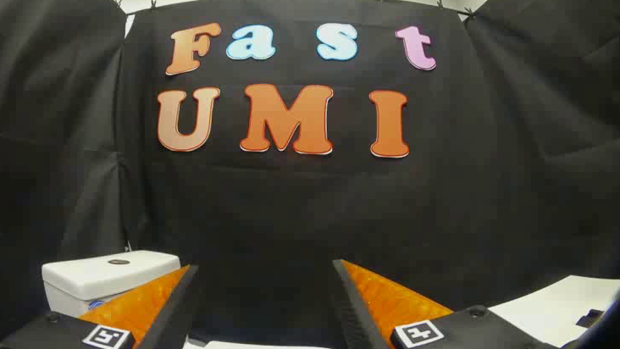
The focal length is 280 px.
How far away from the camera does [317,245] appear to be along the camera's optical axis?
3.721ft

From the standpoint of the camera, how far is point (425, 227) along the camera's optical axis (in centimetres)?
113.2

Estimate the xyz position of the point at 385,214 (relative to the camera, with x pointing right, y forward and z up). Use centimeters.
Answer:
(32.5, 114.2, -19.7)

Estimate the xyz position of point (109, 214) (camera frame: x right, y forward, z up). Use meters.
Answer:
(-0.950, 1.072, -0.244)

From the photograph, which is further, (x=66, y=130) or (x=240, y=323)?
(x=240, y=323)

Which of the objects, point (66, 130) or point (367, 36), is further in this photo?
point (367, 36)

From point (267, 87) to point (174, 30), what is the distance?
0.750 meters

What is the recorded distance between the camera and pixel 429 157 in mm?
1165

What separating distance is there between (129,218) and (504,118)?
6.568ft

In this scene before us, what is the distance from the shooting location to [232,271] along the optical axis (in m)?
1.141

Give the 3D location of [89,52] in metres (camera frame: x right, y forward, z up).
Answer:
(-1.096, 0.937, 0.706)

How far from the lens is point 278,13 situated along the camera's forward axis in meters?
1.242

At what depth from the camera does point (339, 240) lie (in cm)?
113.4

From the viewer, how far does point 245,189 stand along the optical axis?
116.2cm

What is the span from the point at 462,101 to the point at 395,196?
0.647 m

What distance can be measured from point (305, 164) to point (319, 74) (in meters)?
0.487

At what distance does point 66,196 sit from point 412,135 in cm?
159.3

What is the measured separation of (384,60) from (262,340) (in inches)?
65.25

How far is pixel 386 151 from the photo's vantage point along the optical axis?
3.836 ft

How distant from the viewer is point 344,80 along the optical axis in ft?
3.929
